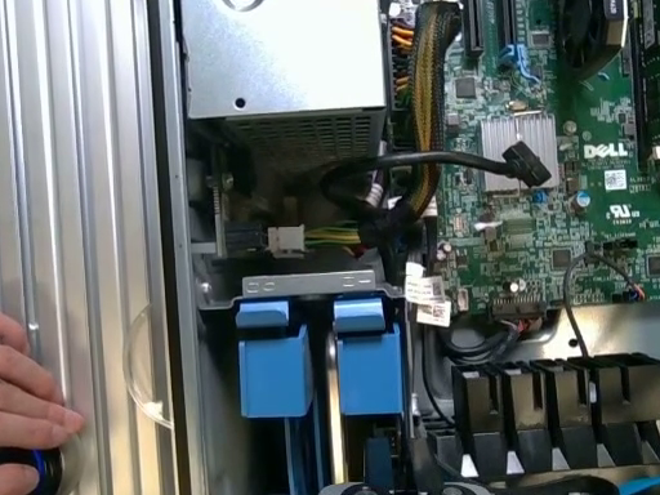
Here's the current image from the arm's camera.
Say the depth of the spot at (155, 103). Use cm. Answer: 16.0 centimetres.
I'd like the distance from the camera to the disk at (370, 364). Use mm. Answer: 163 millimetres.
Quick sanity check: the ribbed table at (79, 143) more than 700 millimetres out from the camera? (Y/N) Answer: N.
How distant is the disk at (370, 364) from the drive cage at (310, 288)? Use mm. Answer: 32 millimetres.
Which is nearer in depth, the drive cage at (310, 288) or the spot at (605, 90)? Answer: The drive cage at (310, 288).
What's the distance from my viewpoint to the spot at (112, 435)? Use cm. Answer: 33.1 centimetres.
